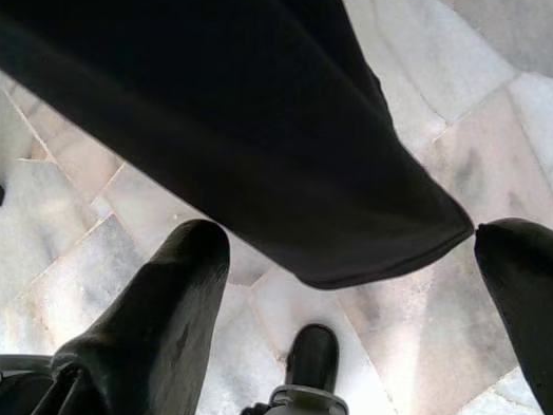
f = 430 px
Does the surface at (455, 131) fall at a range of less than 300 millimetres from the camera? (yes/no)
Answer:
no
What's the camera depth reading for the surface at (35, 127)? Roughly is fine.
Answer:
~769 millimetres
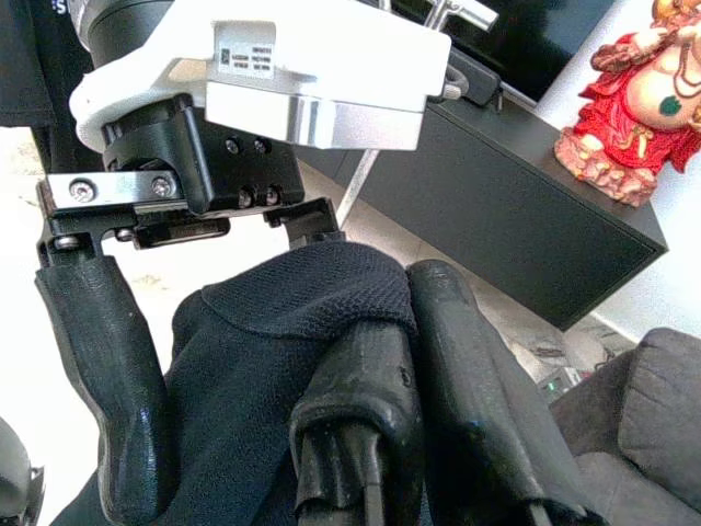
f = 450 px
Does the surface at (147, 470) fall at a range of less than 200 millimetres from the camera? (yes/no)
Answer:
yes
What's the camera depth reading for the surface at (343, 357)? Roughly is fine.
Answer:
~66 millimetres
